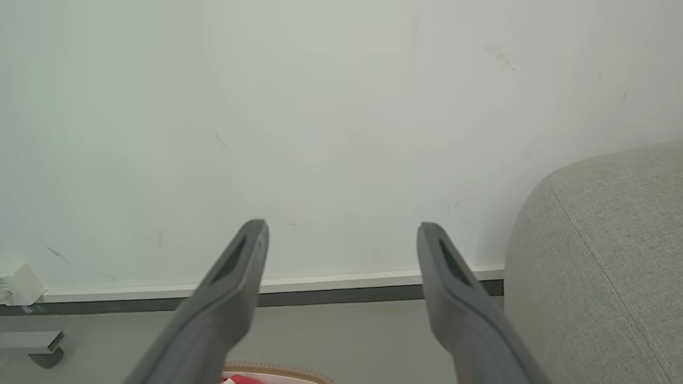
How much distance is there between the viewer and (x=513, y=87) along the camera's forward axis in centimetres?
52.0

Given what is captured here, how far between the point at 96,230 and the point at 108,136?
0.234m

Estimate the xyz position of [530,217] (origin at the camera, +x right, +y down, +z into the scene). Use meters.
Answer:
(0.215, 0.029, 0.424)

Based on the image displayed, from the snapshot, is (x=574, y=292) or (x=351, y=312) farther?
(x=351, y=312)

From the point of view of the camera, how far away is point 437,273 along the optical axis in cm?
8.6

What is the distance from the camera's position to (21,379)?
2.491 feet

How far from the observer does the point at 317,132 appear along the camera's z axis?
59.4 centimetres

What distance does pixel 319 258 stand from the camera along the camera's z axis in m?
0.725

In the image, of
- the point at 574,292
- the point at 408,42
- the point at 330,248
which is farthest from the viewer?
the point at 330,248

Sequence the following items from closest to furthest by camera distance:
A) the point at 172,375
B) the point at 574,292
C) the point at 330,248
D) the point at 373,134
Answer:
the point at 172,375
the point at 574,292
the point at 373,134
the point at 330,248

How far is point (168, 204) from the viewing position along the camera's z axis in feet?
2.321

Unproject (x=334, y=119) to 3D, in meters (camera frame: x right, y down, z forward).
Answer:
(-0.012, -0.111, 0.580)

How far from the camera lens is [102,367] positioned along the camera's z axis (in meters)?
0.748

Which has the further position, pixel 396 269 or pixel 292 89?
pixel 396 269

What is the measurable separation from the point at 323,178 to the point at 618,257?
43.3cm

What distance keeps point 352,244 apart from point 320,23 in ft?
1.231

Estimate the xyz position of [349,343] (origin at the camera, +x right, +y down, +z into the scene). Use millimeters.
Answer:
(13, 280, 682)

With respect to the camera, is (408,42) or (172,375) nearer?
(172,375)

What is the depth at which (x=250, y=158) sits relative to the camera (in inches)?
24.93

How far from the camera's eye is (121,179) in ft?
2.269

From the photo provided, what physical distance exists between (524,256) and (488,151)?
0.674 feet

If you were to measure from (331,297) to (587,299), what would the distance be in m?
0.540

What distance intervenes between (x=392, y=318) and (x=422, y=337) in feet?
0.236
